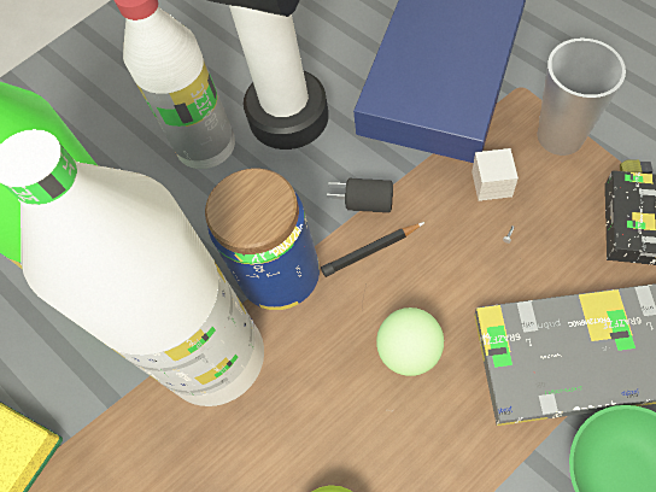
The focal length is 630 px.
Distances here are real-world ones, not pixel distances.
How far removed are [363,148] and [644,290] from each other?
0.304 meters

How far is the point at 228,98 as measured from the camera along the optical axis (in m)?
0.702

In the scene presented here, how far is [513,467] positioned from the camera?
501 millimetres

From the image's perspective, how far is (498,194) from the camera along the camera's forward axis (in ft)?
1.981

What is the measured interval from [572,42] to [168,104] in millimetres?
366

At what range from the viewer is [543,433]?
20.06 inches

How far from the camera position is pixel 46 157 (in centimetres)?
29.3

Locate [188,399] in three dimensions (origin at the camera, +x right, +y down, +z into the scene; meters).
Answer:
(-0.114, 0.128, 0.538)

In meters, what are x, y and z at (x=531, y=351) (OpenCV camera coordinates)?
(0.172, 0.089, 0.519)

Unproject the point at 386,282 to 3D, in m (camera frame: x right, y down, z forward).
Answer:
(0.055, 0.034, 0.584)

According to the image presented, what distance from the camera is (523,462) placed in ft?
1.652

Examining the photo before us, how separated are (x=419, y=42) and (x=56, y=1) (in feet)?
5.000

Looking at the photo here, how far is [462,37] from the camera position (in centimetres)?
65.2

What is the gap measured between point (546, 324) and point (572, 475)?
0.406ft

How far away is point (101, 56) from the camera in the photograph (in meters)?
0.746

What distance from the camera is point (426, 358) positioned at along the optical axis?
0.503 m
